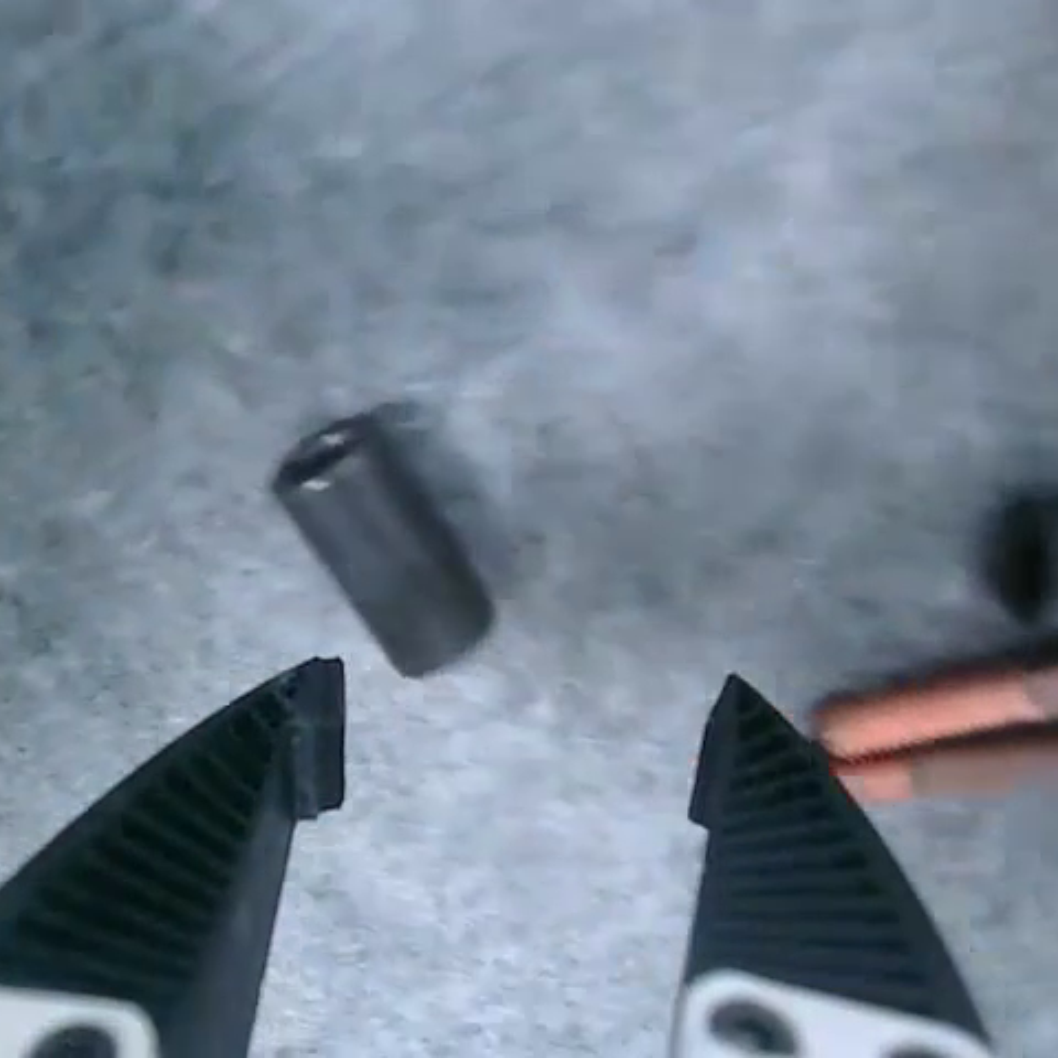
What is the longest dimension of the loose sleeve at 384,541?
3.7 centimeters
